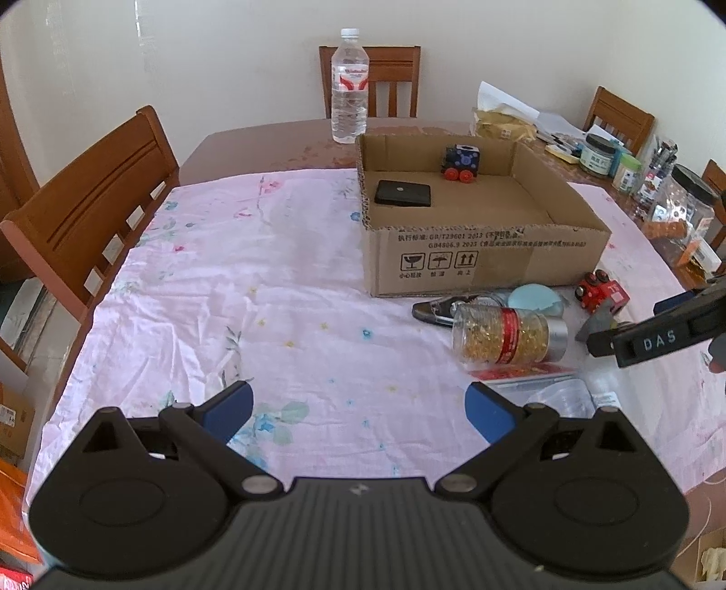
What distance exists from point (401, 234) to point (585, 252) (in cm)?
19.0

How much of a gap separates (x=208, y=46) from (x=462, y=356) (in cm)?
140.4

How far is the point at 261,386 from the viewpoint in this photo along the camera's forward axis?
244 mm

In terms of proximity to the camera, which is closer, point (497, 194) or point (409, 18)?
point (497, 194)

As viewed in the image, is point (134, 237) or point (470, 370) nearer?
point (470, 370)

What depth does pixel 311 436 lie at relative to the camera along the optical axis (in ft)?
0.72

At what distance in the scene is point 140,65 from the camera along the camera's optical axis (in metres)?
0.90

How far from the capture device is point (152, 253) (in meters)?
0.35

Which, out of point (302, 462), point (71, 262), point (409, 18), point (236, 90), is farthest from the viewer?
point (236, 90)

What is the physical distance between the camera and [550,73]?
3.499ft

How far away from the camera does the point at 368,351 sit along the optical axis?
26.8cm

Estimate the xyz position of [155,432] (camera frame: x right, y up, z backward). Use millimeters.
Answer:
(-59, -37, -80)

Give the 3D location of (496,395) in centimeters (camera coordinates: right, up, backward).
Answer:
(5.1, -3.4, -11.5)

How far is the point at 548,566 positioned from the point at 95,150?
0.64 meters

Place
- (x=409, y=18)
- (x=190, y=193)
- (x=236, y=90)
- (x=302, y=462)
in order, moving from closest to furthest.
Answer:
(x=302, y=462)
(x=190, y=193)
(x=409, y=18)
(x=236, y=90)

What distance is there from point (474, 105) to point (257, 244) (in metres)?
1.32

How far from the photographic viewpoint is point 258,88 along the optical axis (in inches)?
43.09

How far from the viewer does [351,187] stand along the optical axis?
1.448 ft

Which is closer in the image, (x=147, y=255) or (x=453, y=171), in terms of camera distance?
(x=147, y=255)

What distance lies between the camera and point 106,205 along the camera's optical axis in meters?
0.41

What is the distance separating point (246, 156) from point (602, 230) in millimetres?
559

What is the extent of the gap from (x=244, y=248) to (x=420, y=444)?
265mm

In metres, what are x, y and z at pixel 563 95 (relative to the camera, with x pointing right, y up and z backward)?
(0.962, 0.983, -1.140)
